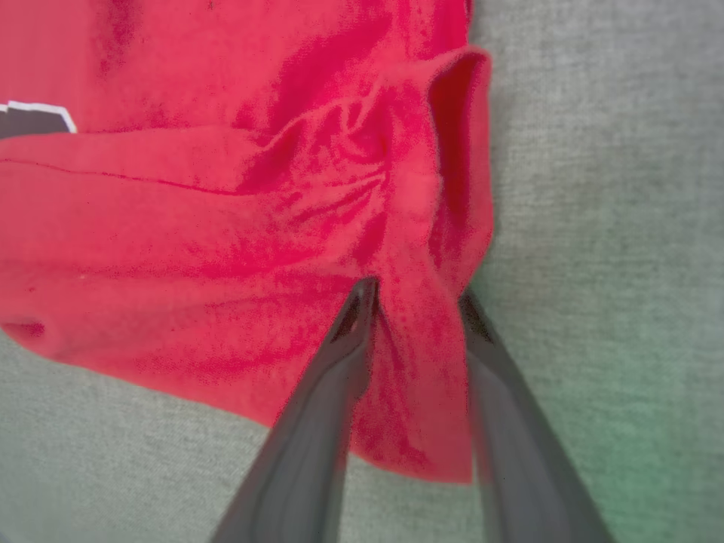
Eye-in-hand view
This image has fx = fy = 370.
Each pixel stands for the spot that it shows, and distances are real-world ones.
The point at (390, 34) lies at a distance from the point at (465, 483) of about 11 centimeters.
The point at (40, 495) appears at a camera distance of 19 centimeters.
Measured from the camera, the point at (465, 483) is 9 centimeters away.
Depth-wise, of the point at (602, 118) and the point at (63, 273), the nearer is the point at (602, 118).
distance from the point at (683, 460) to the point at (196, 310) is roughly 13 centimeters
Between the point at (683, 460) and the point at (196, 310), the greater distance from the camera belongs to the point at (196, 310).
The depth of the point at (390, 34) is 9 centimeters.
